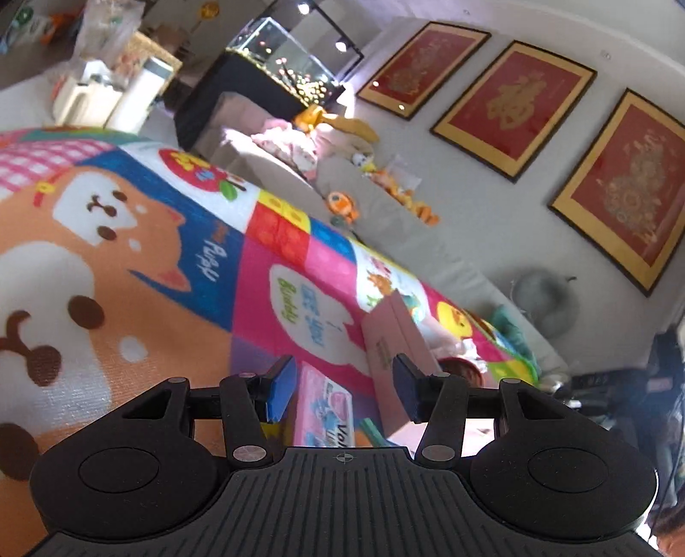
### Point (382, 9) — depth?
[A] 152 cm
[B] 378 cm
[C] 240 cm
[C] 240 cm

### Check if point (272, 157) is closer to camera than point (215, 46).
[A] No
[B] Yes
[B] Yes

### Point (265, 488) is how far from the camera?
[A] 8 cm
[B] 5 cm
[B] 5 cm

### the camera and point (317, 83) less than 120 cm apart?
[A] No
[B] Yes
[A] No

